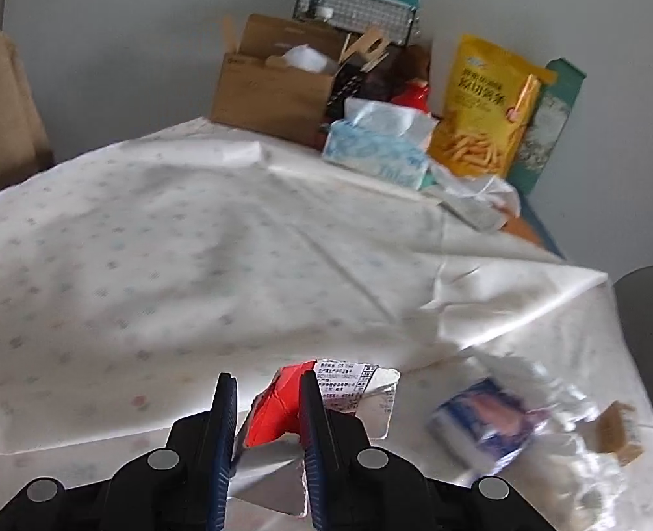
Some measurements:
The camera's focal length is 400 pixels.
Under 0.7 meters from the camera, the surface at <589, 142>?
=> no
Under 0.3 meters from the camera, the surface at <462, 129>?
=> no
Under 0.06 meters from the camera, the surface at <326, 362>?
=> no
